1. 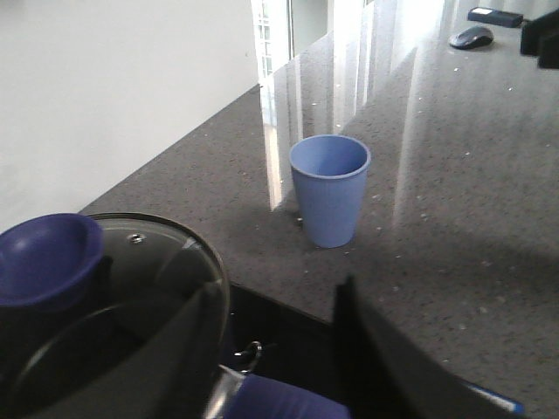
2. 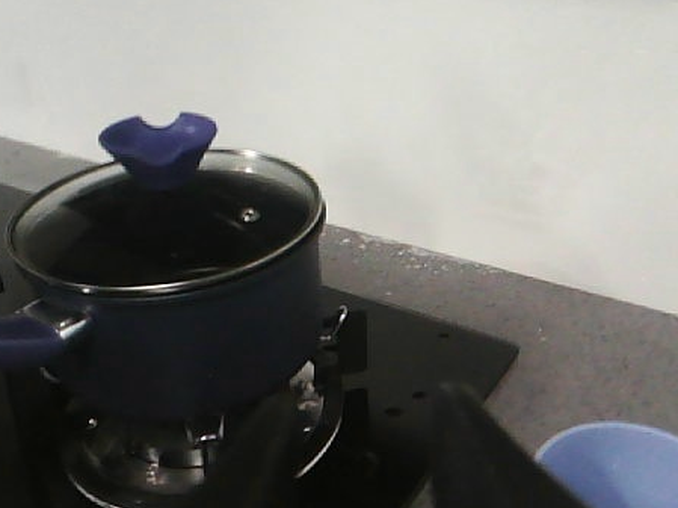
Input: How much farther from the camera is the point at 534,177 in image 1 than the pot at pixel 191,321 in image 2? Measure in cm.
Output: 22.3
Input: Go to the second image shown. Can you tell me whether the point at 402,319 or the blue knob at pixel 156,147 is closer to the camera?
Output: blue knob at pixel 156,147
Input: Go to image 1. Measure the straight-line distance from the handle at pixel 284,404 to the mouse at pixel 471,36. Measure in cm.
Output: 101.1
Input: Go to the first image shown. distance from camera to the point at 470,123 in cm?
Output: 70.1
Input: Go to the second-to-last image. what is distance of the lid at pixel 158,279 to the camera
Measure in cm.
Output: 26.3
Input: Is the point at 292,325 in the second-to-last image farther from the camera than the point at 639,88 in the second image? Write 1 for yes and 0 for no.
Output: 0
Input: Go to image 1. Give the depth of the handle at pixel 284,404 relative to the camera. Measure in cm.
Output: 19.6
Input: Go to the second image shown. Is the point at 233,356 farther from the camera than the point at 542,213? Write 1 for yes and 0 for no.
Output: 0
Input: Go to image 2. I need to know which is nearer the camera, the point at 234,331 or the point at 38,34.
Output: point at 234,331
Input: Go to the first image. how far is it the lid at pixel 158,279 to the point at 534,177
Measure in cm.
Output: 52.4
